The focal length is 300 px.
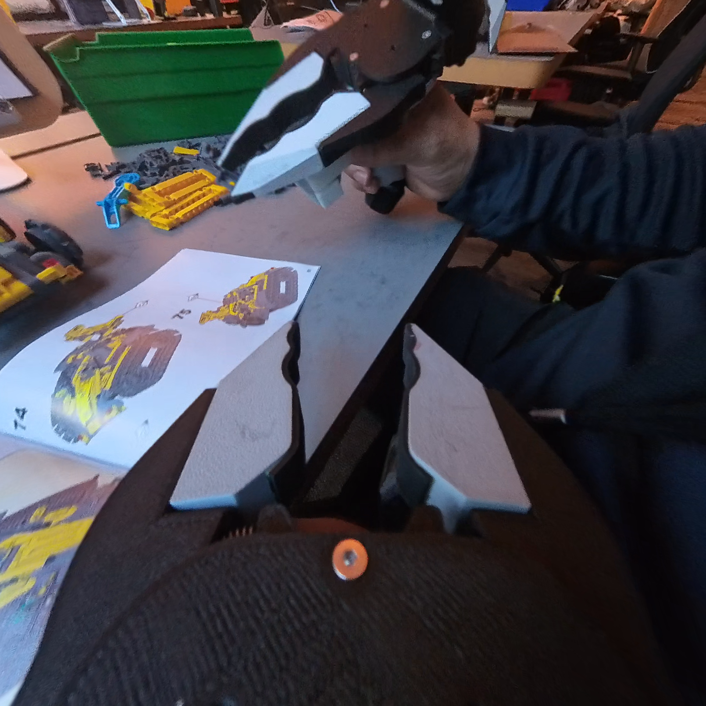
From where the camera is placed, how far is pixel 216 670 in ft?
0.13

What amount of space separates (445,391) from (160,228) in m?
0.32

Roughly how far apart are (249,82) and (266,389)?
54.8 centimetres

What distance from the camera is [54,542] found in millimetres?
110

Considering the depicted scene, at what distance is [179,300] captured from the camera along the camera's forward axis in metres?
0.21

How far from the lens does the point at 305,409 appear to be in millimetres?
162

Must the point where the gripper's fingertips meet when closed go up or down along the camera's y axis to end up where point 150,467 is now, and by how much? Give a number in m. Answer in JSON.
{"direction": "down", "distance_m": 0.041}

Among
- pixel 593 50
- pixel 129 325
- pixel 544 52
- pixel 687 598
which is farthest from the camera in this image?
pixel 593 50

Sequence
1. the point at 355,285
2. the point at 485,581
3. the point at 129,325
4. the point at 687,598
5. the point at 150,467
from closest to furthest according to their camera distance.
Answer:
1. the point at 485,581
2. the point at 150,467
3. the point at 687,598
4. the point at 129,325
5. the point at 355,285

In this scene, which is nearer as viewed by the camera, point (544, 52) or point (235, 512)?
point (235, 512)

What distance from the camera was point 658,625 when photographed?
4.29 inches

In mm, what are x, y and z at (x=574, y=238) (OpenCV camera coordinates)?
(200, -103, 266)

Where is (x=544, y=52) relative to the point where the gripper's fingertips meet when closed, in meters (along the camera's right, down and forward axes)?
(0.303, -0.461, 0.316)

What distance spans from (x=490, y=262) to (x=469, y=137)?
1116 millimetres

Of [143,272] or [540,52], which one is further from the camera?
[540,52]

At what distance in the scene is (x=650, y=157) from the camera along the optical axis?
233mm

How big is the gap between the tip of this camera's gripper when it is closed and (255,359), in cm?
6.1

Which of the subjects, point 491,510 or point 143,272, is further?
point 143,272

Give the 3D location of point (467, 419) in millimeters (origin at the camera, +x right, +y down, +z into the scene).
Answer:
(31, 18, 81)

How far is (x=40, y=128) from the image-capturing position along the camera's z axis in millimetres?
328

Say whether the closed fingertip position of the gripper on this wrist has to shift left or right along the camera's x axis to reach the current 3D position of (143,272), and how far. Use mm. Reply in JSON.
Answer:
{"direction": "left", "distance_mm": 170}

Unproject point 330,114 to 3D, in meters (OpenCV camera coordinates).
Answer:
(-0.014, -0.144, 0.180)

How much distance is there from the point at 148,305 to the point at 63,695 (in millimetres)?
209

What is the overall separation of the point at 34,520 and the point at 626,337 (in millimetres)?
291

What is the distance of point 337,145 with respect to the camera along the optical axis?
0.18m

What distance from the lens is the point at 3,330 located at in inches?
7.79

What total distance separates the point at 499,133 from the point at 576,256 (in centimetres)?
14.2
